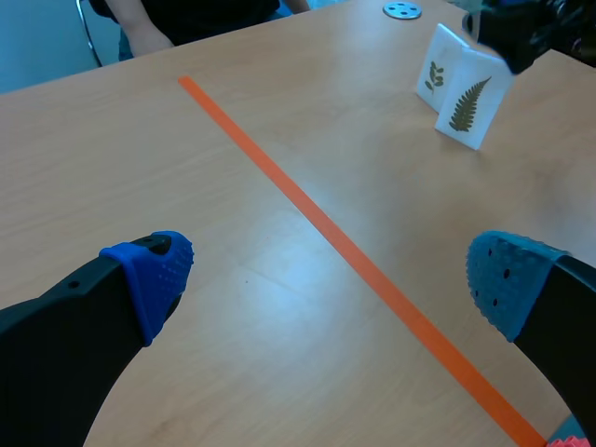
Let me know the depth of the spot at pixel (551, 211). [inches] Tell me briefly.
Answer:
The depth is 15.8 in.
Based on this photo, what's the distance between the spot at pixel (36, 176) and the spot at pixel (282, 307)? [inches] Tell me briefly.
Answer:
Approximately 12.6 in.
Which is closer to the camera if you compare the spot at pixel (36, 176) and the spot at pixel (2, 256)? Tell me briefly.
Answer:
I'd say the spot at pixel (2, 256).
What is the distance between the spot at pixel (2, 256) and the spot at pixel (551, 211), measured point to point? [inches] Tell me briefly.
Answer:
Around 22.3 in, point to point.
